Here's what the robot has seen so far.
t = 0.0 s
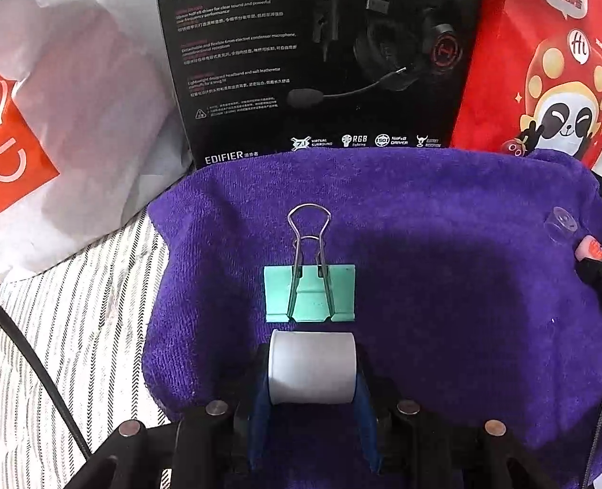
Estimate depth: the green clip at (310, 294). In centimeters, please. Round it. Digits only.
13
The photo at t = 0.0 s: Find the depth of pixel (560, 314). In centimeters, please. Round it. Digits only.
13
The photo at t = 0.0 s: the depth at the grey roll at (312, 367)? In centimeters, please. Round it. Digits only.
9
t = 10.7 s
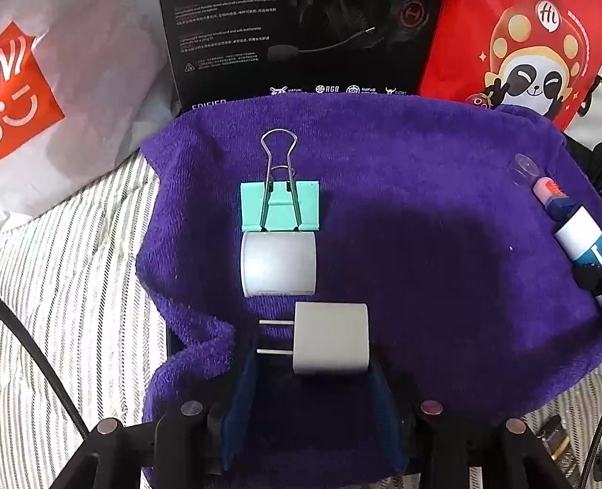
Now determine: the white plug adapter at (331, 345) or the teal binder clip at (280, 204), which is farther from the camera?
teal binder clip
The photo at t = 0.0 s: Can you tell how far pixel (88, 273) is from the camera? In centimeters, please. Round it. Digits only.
17
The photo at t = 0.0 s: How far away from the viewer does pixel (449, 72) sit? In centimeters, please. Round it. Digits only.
17
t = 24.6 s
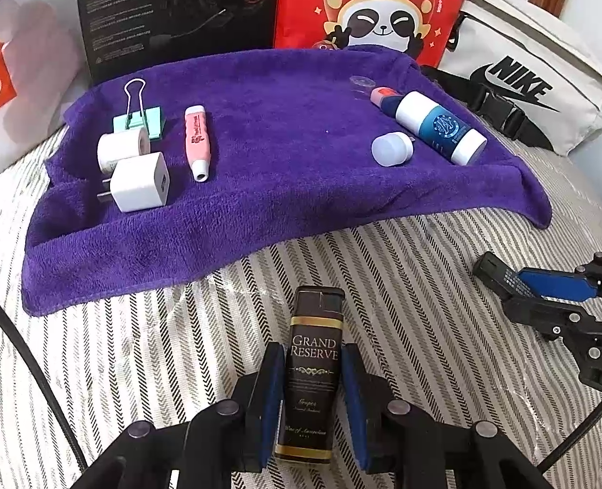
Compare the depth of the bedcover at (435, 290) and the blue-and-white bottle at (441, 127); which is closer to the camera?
bedcover
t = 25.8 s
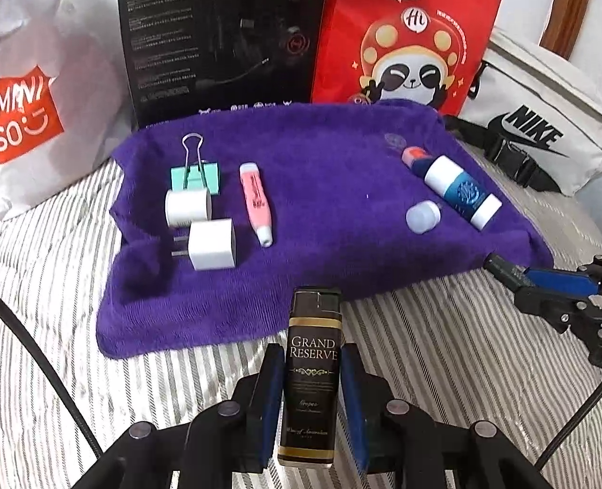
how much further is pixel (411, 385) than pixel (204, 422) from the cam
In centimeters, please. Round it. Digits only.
9
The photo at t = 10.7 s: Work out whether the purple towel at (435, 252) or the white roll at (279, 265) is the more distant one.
purple towel
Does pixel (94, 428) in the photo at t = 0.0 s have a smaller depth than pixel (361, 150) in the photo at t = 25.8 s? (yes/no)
Yes
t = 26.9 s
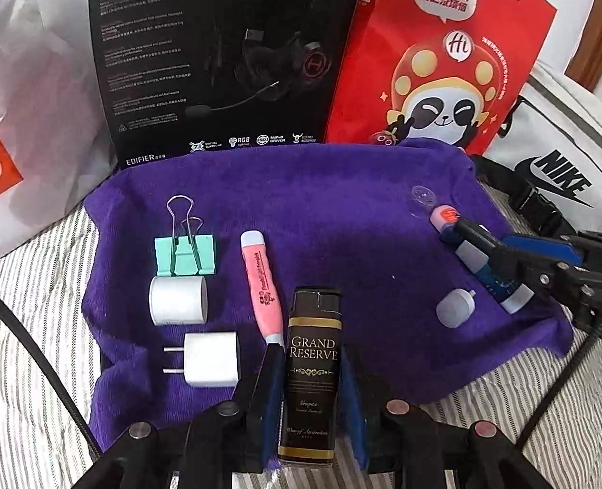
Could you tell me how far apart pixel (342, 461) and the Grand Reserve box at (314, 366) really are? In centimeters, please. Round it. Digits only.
8
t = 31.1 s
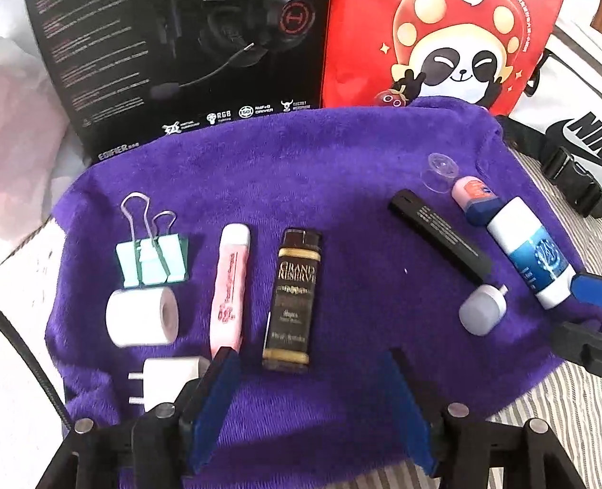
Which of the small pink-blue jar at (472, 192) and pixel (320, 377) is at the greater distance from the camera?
small pink-blue jar at (472, 192)
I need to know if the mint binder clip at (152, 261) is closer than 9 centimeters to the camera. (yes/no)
No
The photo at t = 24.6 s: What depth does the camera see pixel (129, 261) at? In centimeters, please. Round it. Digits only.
12
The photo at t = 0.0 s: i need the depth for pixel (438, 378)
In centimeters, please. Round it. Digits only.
11
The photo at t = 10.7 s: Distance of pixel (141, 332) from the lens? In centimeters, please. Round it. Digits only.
13
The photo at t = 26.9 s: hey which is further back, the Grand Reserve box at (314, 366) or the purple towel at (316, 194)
purple towel
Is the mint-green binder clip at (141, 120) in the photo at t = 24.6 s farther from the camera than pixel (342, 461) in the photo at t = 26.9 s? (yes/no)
Yes
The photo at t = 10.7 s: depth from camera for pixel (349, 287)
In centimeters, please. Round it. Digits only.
14
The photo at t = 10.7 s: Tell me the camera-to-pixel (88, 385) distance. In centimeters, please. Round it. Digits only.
11
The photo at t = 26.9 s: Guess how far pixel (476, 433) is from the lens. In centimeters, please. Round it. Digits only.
5
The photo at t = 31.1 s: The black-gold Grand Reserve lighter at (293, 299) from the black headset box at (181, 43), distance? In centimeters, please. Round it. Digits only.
19
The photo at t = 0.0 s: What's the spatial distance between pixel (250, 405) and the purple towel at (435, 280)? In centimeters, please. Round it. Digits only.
12
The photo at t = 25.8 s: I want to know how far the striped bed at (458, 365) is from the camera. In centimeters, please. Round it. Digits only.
17
